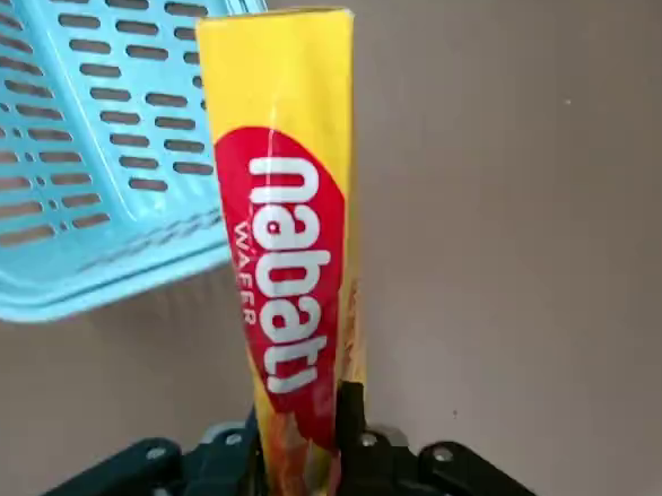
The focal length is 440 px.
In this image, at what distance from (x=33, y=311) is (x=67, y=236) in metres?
0.100

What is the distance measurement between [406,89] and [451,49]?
0.179ft

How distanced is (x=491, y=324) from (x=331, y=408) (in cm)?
38.6

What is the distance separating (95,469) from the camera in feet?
0.316

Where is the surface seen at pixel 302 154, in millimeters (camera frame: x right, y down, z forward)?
(-5, -17, 82)

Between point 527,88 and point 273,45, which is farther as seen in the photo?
point 527,88

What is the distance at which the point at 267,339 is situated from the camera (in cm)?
9.1

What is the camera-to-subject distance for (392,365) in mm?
461

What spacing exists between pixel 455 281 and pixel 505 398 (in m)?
0.146

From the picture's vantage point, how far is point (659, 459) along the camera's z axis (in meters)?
0.481

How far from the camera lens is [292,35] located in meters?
0.077

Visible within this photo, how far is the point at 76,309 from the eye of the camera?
0.868 ft

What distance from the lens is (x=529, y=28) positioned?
40.4 centimetres

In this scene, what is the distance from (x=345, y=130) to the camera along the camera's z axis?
0.275 feet

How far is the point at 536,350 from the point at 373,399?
0.181 meters

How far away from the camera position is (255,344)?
3.65 inches

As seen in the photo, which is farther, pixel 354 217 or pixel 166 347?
pixel 166 347

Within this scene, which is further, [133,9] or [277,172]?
[133,9]

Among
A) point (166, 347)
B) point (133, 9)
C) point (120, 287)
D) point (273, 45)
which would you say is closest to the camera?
point (273, 45)

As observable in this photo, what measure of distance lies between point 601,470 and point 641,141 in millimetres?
363

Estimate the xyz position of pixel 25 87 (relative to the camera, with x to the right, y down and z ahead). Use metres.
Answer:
(-0.248, -0.130, 0.362)

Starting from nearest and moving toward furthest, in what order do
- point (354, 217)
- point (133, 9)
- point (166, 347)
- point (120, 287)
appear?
1. point (354, 217)
2. point (120, 287)
3. point (133, 9)
4. point (166, 347)

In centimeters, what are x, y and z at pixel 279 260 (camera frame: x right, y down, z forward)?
(-1.0, 0.2, 8.6)
